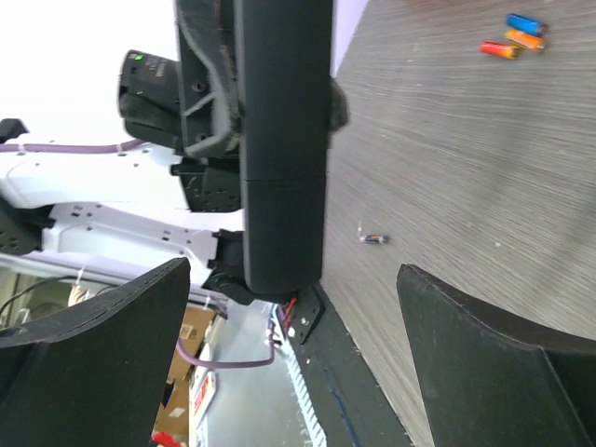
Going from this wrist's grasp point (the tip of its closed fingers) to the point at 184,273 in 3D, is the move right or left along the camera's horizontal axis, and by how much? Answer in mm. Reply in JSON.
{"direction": "left", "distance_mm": 42}

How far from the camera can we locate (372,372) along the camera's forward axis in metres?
0.364

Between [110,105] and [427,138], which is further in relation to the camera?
[110,105]

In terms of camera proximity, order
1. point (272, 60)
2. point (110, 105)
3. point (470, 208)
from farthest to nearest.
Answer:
point (110, 105)
point (470, 208)
point (272, 60)

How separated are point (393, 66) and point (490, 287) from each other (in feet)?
1.153

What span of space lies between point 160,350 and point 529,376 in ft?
0.334

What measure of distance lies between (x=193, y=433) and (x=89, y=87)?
2.510ft

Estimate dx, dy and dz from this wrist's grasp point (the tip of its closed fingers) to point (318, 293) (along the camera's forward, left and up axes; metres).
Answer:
(0.356, -0.029, -0.080)

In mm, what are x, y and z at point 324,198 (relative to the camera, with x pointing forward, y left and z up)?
(164, -11, 11)

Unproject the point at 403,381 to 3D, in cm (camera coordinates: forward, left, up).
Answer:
(32.3, -9.3, -14.1)

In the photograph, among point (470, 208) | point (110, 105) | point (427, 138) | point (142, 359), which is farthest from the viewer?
point (110, 105)

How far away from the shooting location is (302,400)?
0.461m

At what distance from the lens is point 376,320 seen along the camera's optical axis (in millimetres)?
381

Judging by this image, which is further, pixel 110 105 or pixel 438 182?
pixel 110 105

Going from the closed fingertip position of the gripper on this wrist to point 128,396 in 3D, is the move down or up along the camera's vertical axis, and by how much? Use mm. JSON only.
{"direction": "down", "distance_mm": 28}

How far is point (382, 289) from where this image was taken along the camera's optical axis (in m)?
0.388

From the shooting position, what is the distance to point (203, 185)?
337mm

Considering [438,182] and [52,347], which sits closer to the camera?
[52,347]

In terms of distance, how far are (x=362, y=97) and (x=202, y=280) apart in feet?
1.187

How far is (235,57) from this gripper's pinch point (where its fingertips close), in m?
0.102

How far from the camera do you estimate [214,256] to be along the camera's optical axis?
1.580 ft

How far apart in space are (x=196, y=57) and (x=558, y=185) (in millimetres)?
251

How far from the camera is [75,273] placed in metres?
0.755

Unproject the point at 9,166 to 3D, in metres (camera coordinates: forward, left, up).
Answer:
(0.333, 0.267, 0.053)

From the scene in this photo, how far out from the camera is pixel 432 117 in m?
0.395

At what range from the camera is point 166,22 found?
630mm

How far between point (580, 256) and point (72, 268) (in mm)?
837
